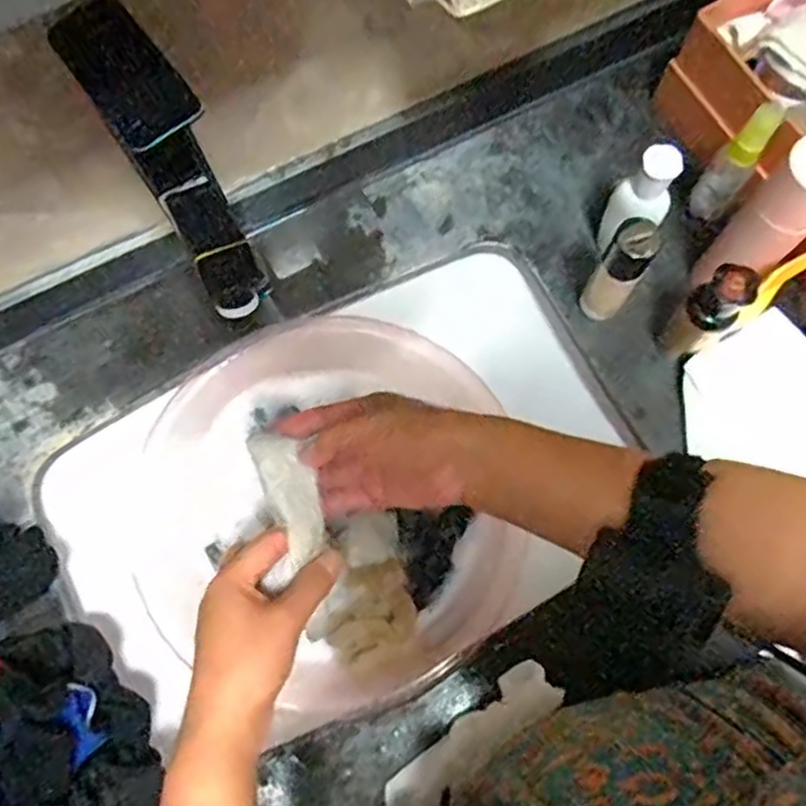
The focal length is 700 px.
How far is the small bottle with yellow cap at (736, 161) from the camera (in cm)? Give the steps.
Endpoints: (777, 101), (696, 219)
True size ~ 11.2 cm
Size in pixels = sqrt((777 - 696)**2 + (219 - 101)**2) = 143 px
Depth = focal length * true size / size in pixels = 700 * 11.2 / 143 = 54.8 cm
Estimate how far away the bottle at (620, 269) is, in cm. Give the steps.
Endpoints: (651, 221), (588, 317)
True size ~ 9.0 cm
Size in pixels = sqrt((651 - 588)**2 + (317 - 221)**2) = 115 px
Depth = focal length * true size / size in pixels = 700 * 9.0 / 115 = 54.8 cm
